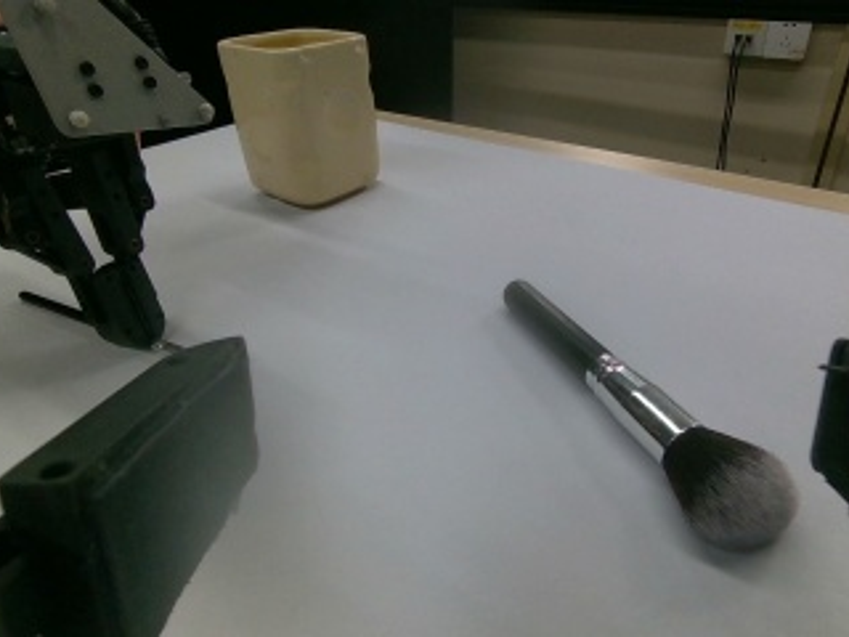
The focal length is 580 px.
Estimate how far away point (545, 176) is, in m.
0.458
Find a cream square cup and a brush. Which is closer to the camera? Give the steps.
Cream square cup: at (295, 70), depth ≈ 36.3 cm
Brush: at (730, 484), depth ≈ 16.8 cm
Compare the depths: 16.8 < 36.3
Closer: brush
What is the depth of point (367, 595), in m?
0.168
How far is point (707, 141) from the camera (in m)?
1.427
